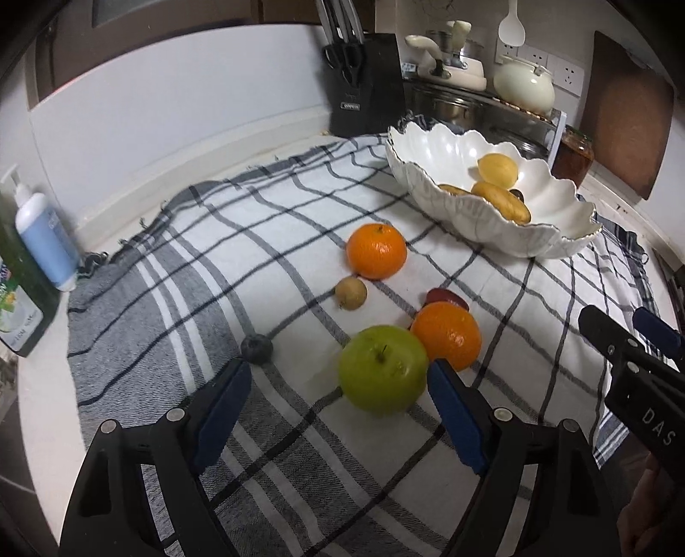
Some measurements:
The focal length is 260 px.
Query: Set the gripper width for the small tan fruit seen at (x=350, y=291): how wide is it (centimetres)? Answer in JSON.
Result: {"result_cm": 2.2}
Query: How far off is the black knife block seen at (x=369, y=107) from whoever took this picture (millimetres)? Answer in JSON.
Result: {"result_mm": 393}
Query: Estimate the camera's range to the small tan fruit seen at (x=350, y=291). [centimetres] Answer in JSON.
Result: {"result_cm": 18.3}
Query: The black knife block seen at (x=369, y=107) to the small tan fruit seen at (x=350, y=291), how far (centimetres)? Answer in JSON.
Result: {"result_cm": 39.8}
